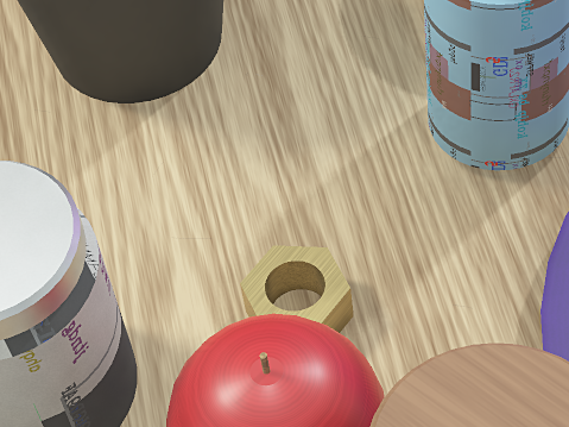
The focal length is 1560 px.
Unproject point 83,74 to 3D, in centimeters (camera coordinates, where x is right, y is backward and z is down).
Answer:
(-9.0, -70.1, -6.2)

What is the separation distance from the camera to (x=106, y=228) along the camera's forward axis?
2.207ft

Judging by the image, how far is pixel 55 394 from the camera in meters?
0.560

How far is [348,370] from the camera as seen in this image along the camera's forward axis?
543 millimetres

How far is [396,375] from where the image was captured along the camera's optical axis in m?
0.615

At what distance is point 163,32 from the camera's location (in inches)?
26.56

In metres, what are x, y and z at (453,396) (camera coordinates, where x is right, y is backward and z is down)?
(0.052, -0.482, 0.056)

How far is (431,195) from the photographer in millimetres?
667

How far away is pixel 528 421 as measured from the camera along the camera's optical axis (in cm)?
47.4

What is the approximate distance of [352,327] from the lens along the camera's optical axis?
2.068 feet

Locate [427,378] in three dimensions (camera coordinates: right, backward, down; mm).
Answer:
(44, -487, 51)

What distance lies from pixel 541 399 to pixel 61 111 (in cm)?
31.6

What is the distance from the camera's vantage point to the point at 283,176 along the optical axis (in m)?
0.681
